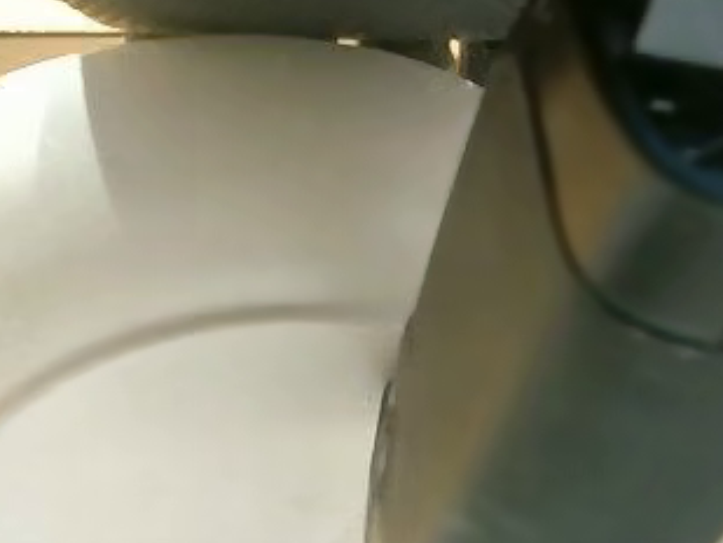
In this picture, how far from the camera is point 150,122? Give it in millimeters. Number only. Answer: 96
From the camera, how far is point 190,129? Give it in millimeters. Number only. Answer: 96
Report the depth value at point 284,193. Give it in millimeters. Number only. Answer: 95
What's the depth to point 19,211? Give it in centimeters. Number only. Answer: 9.5
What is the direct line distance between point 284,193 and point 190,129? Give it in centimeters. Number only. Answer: 1.5
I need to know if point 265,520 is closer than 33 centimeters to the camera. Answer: yes
